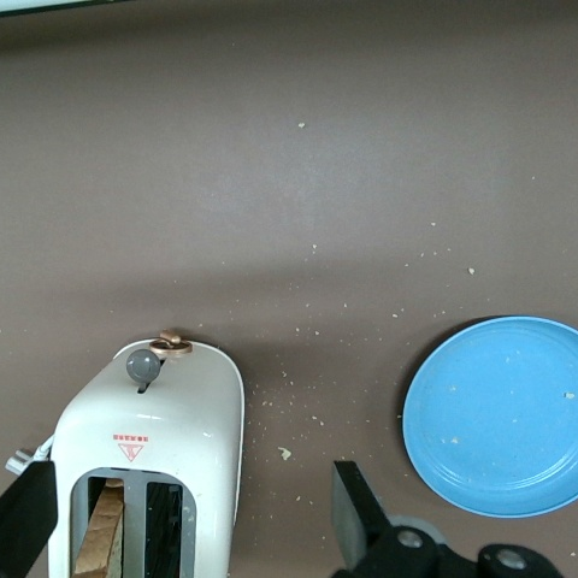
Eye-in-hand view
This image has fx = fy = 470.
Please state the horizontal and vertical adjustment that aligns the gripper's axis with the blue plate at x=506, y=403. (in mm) 281 millimeters to the right, then 69 millimeters down
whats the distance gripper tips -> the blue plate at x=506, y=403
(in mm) 402 millimeters
